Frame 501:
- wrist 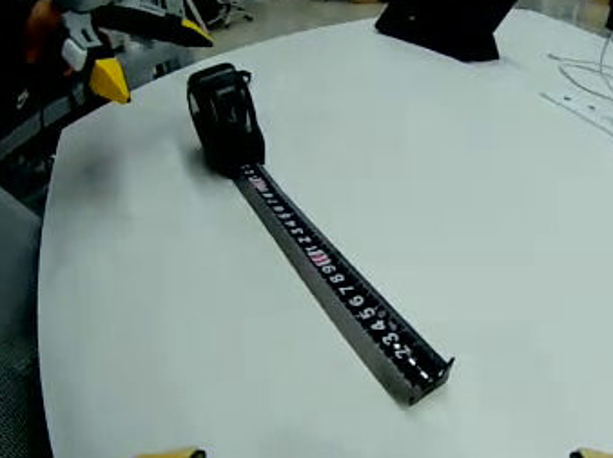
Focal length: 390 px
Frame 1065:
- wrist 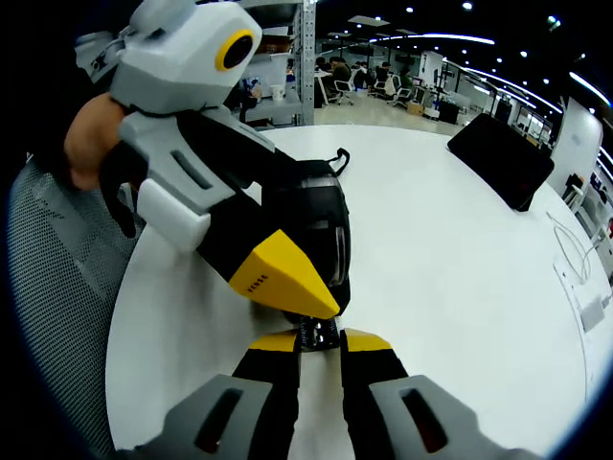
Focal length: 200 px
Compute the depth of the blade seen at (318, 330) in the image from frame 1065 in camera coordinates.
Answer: roughly 11.3 cm
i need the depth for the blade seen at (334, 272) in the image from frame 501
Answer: roughly 21.9 cm
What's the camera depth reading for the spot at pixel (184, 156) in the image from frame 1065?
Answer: roughly 8.0 cm
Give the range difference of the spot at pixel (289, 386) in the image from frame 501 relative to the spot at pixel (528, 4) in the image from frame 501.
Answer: roughly -366.9 cm
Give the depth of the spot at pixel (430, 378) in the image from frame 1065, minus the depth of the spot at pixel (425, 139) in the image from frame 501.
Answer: -23.7 cm
